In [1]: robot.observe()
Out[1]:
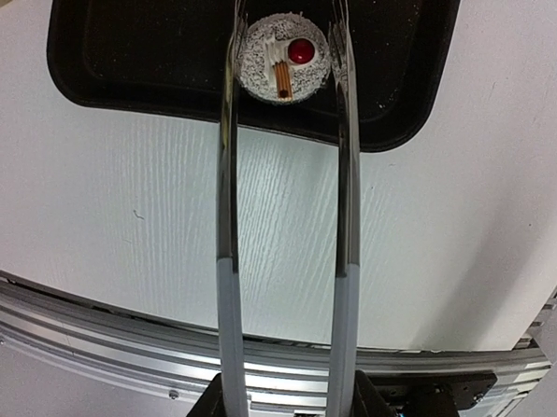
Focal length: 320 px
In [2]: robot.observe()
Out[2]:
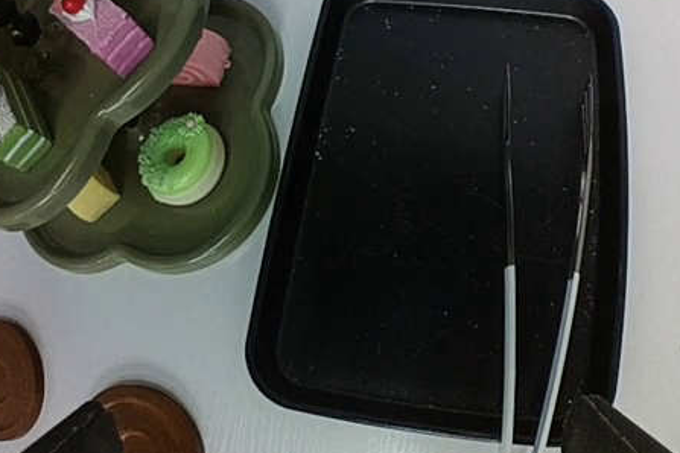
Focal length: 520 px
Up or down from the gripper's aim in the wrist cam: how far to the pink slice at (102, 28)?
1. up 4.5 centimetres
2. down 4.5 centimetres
1. up 4.5 centimetres
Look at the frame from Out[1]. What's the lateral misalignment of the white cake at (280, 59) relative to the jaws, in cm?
left 0.4 centimetres
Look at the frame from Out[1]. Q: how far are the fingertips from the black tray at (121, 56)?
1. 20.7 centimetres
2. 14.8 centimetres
1. 20.7 centimetres
